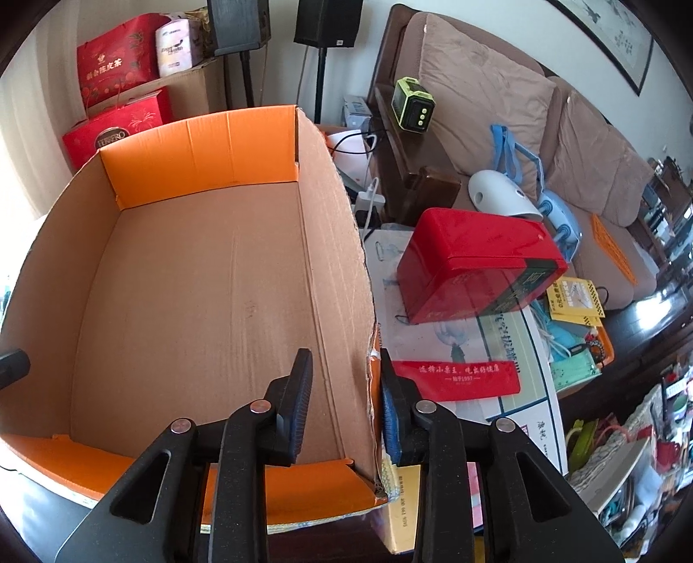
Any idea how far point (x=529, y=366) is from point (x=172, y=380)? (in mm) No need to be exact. ~399 millimeters.
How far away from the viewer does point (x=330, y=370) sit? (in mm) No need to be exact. ~169 millimeters.
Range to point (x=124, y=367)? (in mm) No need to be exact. ~151 millimeters.
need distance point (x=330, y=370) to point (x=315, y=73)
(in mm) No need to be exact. ~971 millimeters.
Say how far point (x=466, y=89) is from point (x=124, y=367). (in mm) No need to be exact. ~915 millimeters.
